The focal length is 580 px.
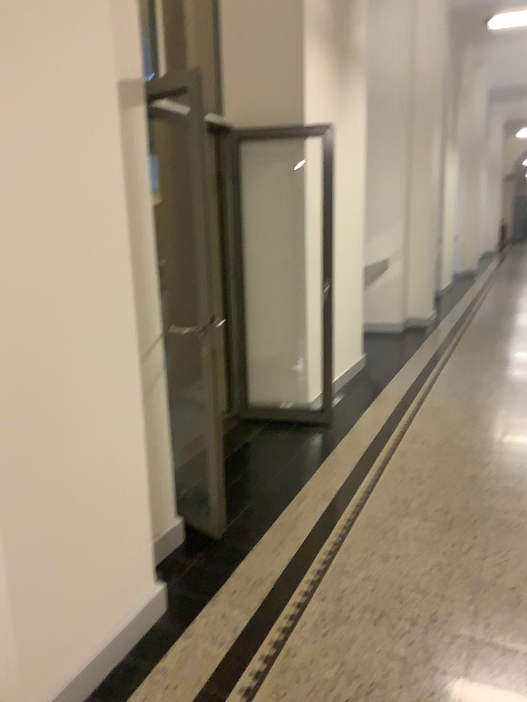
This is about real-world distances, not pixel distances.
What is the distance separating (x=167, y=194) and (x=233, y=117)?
155 centimetres

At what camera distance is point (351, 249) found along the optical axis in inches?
186

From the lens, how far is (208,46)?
159 inches

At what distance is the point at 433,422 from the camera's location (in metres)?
4.39

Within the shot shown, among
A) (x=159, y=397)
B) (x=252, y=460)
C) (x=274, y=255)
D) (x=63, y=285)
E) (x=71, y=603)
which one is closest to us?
(x=63, y=285)

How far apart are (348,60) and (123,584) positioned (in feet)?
12.8

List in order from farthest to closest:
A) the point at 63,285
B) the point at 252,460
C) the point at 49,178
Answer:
1. the point at 252,460
2. the point at 63,285
3. the point at 49,178

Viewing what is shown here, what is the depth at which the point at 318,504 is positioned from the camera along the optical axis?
10.4 feet

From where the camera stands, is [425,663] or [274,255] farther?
[274,255]

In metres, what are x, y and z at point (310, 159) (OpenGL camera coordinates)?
(0.33, 1.25, -3.96)

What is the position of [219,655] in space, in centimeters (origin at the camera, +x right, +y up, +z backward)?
(-15, -110, -206)

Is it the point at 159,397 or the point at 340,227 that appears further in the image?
the point at 340,227

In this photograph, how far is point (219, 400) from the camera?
2734 mm

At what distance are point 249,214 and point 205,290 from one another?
1.84 m

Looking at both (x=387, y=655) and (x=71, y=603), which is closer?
(x=71, y=603)

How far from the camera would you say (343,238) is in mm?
4539

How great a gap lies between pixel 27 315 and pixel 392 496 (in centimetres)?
237

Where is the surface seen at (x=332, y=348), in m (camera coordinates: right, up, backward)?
(0.54, -0.04, -4.53)

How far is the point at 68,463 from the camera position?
1827 mm

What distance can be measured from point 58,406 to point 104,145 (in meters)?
0.84

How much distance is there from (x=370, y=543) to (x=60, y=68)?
2.37 metres

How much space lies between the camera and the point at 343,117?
4.52 metres

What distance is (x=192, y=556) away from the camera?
8.94ft
